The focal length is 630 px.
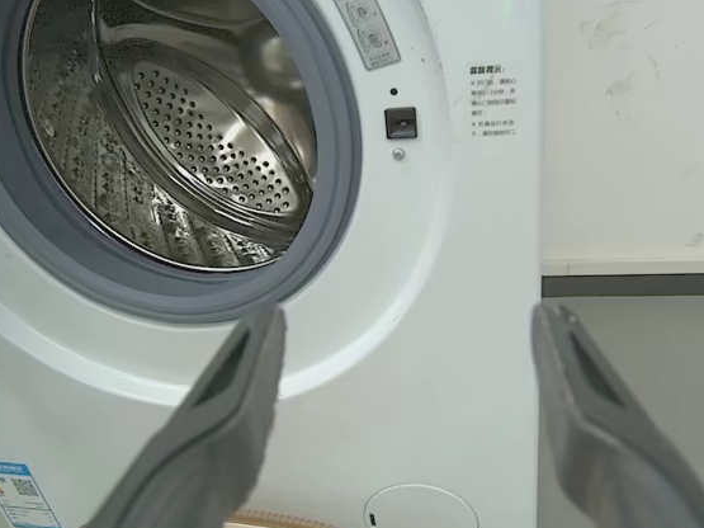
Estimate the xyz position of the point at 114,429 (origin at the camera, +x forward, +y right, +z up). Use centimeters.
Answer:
(63.3, -23.5, -16.4)

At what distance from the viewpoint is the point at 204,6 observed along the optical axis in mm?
823

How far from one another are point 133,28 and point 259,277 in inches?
19.58

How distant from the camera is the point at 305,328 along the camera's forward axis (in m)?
0.55

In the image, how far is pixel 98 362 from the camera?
617mm

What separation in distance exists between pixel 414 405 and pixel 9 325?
386mm

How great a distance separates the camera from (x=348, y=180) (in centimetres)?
48.1

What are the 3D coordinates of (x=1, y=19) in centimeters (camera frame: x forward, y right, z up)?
(51.7, -27.5, 19.2)

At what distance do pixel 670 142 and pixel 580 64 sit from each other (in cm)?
19.1

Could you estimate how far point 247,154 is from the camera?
2.958ft

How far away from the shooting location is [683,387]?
0.86m

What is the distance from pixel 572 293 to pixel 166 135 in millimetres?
720

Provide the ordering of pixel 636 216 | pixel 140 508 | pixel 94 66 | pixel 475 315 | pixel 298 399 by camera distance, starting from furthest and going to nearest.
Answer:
pixel 636 216 → pixel 94 66 → pixel 298 399 → pixel 475 315 → pixel 140 508

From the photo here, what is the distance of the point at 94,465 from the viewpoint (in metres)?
0.67

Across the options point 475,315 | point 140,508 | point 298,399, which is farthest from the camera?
point 298,399

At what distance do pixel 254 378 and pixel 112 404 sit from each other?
57.5cm

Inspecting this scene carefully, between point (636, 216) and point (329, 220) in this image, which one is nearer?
point (329, 220)

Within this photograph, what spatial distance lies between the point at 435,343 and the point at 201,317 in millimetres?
210

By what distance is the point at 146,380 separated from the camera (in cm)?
61.3

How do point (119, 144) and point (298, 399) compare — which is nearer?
point (298, 399)

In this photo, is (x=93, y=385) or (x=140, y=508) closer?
(x=140, y=508)

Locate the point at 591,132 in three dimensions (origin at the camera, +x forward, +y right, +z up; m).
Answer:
(0.982, 0.378, 0.208)

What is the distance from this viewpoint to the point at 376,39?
1.417 feet
